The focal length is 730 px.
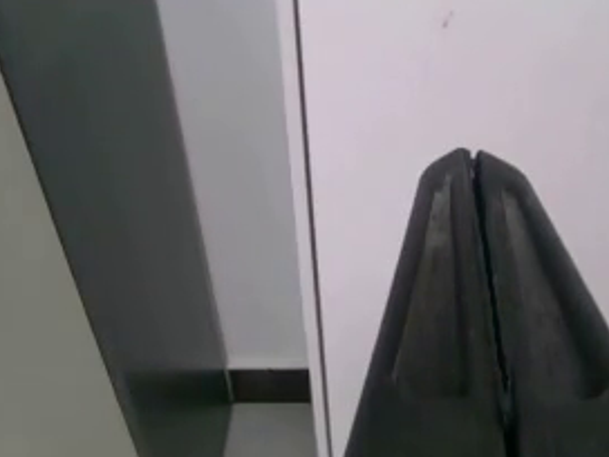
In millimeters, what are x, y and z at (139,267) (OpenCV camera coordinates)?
(-143, 34, 684)

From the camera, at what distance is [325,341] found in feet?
1.937

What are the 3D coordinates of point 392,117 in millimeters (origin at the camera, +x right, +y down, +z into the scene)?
(53, -67, 449)

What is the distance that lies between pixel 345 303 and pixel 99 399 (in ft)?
0.800

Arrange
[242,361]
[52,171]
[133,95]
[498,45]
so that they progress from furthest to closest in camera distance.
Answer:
[242,361]
[133,95]
[52,171]
[498,45]

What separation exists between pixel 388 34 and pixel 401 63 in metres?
0.020

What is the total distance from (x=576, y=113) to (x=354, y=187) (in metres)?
0.148

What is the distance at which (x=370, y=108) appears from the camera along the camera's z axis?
0.445 m

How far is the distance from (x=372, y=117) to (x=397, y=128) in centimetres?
1.7

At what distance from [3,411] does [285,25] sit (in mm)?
454

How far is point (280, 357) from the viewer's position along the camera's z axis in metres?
1.043

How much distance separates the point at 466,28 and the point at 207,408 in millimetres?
657

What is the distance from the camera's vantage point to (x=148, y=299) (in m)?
0.708

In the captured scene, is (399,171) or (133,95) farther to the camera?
(133,95)

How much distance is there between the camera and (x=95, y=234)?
0.582m

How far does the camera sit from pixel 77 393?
66.0 centimetres

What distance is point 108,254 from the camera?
1.998 ft

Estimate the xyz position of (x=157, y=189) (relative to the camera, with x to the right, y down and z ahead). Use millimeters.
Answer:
(-137, -37, 729)

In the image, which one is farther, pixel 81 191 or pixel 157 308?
pixel 157 308

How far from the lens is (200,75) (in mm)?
760

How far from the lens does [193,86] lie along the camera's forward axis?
768mm

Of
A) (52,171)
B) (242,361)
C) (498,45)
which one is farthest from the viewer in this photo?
(242,361)

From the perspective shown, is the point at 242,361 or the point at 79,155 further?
the point at 242,361
